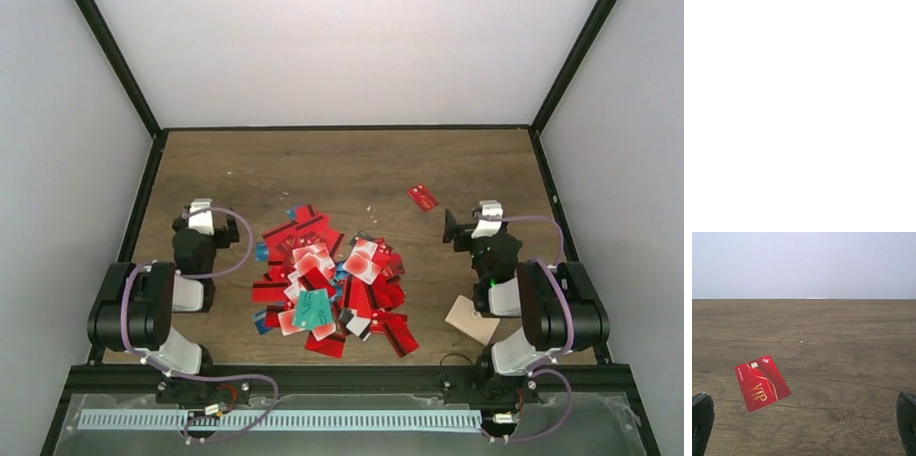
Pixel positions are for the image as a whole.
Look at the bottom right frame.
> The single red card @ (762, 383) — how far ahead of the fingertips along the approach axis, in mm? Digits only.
133
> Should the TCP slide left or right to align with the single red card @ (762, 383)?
left
